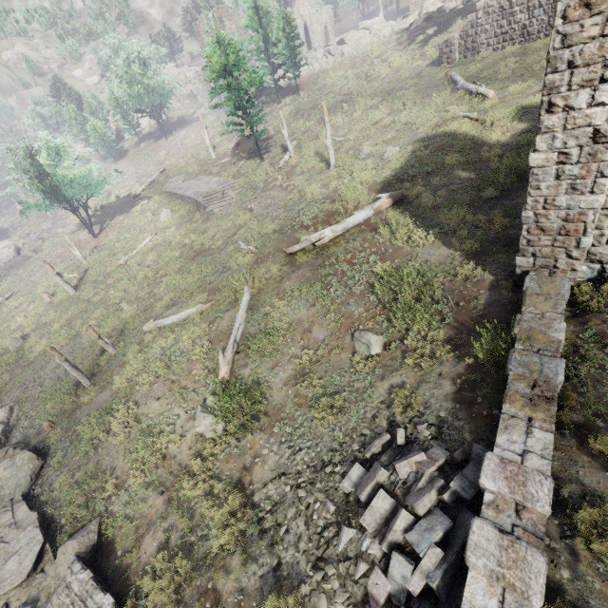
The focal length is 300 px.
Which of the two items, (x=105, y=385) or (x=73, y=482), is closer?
(x=73, y=482)

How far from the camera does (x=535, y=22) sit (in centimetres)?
1886

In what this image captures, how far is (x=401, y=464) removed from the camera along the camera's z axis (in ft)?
19.4

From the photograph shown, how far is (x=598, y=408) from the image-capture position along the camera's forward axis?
18.1 feet

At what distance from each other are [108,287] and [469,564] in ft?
81.1

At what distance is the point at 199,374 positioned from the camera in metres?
10.9

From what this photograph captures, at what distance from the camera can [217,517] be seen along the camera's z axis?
7059mm

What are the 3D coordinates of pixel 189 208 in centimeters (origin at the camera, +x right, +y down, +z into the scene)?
(-1054, -879, 2798)

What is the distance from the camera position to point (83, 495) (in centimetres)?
914

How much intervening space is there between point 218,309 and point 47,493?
825 centimetres

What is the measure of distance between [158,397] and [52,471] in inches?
168

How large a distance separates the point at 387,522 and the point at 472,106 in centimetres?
2060

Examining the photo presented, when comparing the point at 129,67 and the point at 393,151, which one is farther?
the point at 129,67

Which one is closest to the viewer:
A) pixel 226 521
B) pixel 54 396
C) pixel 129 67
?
pixel 226 521

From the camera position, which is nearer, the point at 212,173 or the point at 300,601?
the point at 300,601

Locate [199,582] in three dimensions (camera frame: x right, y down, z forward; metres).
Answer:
(-2.18, 5.79, 6.31)

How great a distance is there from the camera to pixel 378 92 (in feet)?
84.7

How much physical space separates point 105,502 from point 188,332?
5938 millimetres

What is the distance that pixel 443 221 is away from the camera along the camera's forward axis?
11320 millimetres

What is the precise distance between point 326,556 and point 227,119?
54318mm

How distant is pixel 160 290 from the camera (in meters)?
17.5

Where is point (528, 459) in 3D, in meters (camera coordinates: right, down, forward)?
(3.61, 2.50, 4.89)

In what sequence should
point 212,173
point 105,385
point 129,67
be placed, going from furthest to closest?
1. point 129,67
2. point 212,173
3. point 105,385
